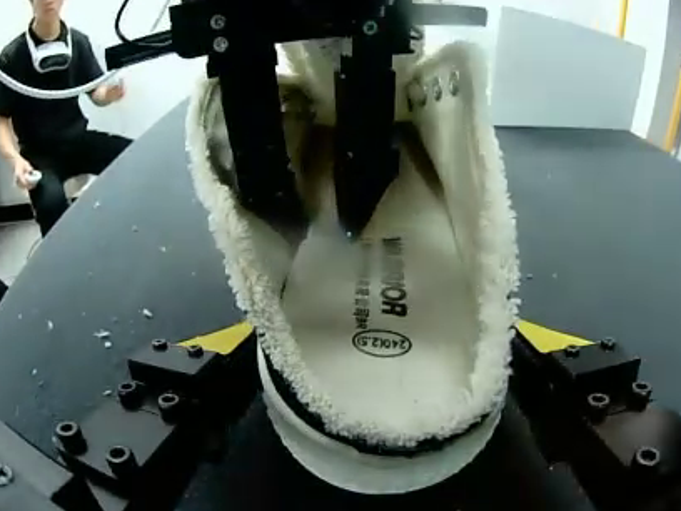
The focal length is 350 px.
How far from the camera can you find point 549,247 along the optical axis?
0.17m

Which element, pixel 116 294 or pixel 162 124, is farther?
pixel 162 124

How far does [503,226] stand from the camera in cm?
9.1

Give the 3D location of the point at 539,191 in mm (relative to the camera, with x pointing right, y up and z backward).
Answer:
(148, 45, -229)

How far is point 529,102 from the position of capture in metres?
0.34

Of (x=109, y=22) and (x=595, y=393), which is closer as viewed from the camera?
(x=595, y=393)

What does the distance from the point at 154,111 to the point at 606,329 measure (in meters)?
1.74

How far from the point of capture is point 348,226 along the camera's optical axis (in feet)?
0.48

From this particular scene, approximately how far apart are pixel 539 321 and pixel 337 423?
10.4 cm

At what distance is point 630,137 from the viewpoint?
35.3 cm

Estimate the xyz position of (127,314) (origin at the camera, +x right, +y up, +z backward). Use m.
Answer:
(-0.100, -0.031, -0.142)

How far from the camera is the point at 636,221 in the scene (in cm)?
19.1

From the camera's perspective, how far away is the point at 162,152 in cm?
30.1

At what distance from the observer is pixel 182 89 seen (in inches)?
52.35

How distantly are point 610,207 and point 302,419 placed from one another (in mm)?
257

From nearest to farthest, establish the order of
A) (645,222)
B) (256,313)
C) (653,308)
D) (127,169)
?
(256,313) → (653,308) → (645,222) → (127,169)

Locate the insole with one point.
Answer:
(378, 306)

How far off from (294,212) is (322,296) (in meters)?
0.04
